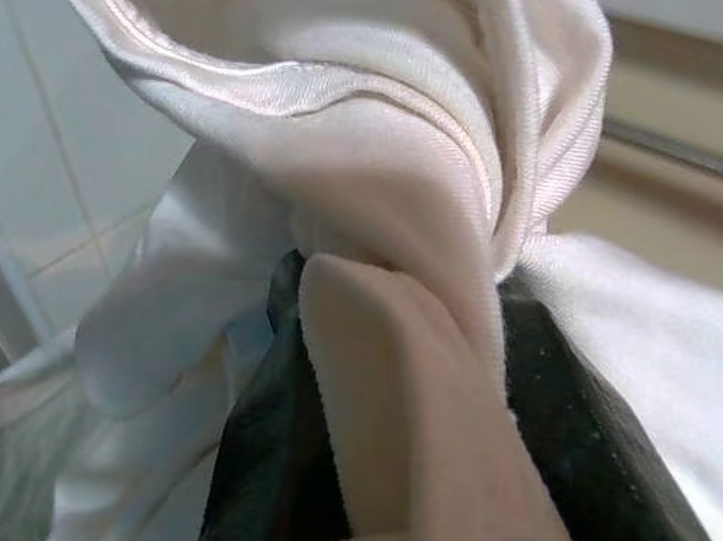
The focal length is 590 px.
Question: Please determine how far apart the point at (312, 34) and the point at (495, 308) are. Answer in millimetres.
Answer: 42 millimetres

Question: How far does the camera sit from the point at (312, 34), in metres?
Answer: 0.075 metres

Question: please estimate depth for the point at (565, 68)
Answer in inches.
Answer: 3.1 inches

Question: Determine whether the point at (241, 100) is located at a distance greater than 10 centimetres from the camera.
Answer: Nope

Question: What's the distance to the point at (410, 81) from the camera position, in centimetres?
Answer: 7.0 centimetres

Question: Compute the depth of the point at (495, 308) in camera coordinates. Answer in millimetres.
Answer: 62 millimetres

